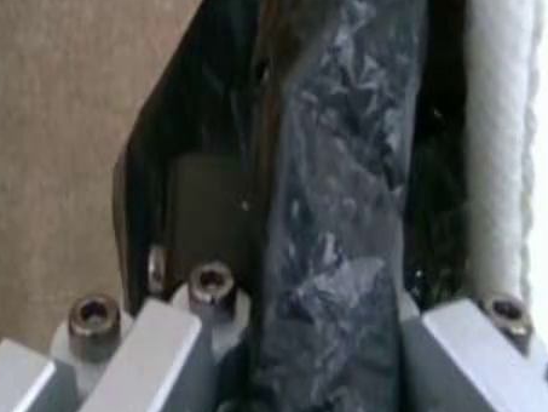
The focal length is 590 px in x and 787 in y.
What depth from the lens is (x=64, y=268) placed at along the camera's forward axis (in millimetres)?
522

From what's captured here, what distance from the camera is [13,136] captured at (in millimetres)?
522

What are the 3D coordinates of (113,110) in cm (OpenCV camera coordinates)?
(-16.3, -7.2, 57.6)

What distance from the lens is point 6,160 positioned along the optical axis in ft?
1.687

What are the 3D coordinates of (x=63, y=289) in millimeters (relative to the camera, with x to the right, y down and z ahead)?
(-191, 56, 517)

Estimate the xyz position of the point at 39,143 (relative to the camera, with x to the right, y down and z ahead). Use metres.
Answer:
(-0.223, -0.044, 0.532)

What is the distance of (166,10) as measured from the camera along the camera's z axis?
2.065ft

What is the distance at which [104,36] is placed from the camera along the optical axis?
587 mm

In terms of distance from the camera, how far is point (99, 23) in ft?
1.926

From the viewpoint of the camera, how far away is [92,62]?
57.5 centimetres

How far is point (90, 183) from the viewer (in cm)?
55.0

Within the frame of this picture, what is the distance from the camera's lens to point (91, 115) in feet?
1.849
